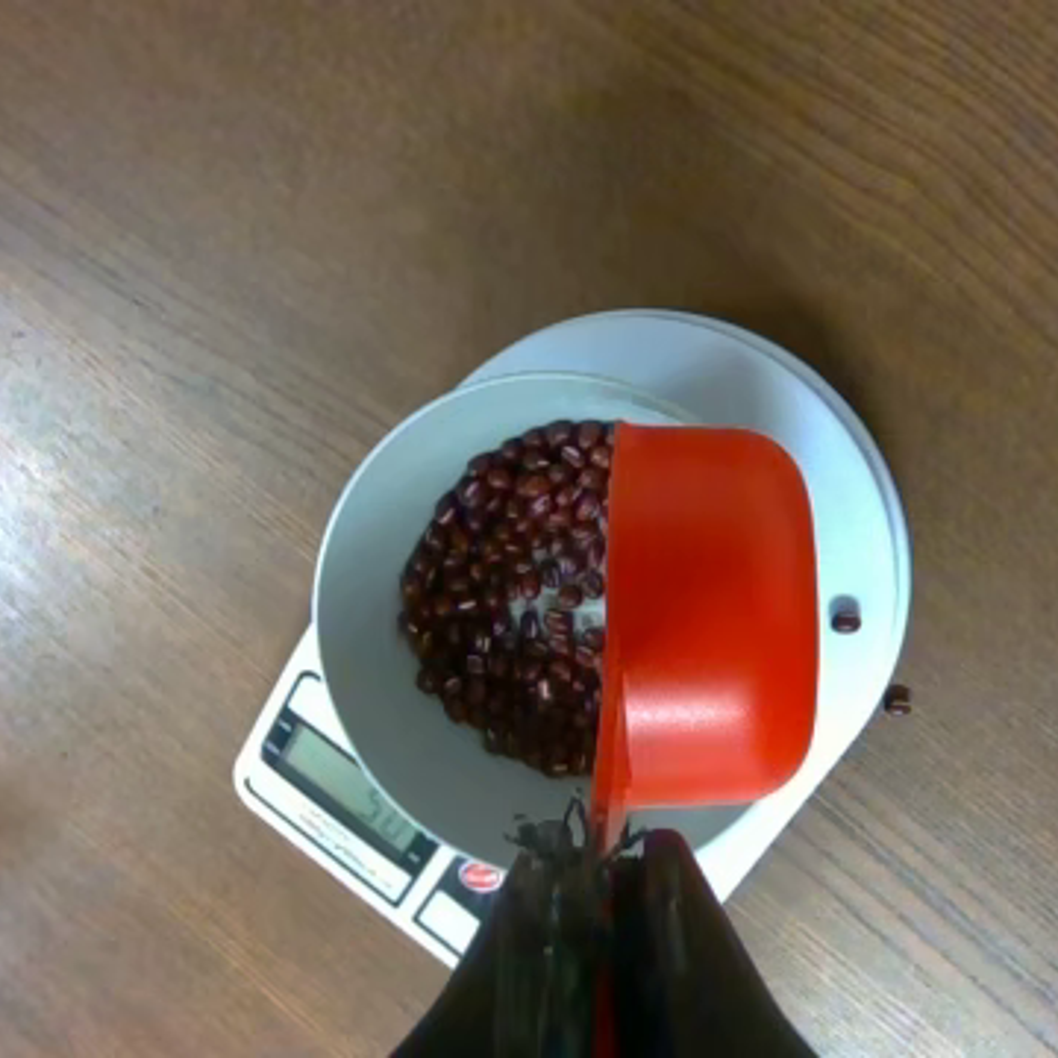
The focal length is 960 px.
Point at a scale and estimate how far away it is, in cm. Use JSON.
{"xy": [686, 357], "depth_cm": 25.0}
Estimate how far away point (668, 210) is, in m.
0.285
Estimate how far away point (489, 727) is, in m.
0.259
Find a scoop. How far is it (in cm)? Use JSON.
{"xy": [712, 615], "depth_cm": 12.0}
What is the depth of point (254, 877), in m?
0.342
